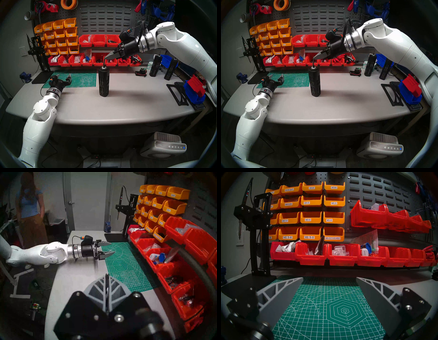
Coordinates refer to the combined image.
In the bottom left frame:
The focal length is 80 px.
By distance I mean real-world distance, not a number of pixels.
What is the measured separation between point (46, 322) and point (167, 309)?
0.497m

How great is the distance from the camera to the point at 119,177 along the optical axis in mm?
1289

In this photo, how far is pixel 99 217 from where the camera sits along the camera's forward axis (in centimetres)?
219.1

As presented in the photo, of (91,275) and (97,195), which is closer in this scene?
(91,275)

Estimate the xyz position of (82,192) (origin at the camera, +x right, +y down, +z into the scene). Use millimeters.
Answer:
(-573, -1474, 1743)

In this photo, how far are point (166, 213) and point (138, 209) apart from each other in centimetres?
26.0

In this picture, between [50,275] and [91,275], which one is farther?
[50,275]

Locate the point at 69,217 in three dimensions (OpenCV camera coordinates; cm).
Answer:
(-100.8, -101.1, 206.4)

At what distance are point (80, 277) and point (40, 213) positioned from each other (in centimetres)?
130.2

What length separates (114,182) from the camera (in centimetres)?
157.7

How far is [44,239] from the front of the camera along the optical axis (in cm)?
125.9

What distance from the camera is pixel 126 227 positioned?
73.9 centimetres

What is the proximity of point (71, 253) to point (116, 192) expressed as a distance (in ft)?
5.785

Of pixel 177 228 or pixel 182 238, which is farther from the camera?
pixel 177 228

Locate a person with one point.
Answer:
[30, 207]

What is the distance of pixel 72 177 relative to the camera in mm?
1481

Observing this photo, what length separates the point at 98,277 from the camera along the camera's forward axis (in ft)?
1.370

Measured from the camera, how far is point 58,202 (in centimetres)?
180.5
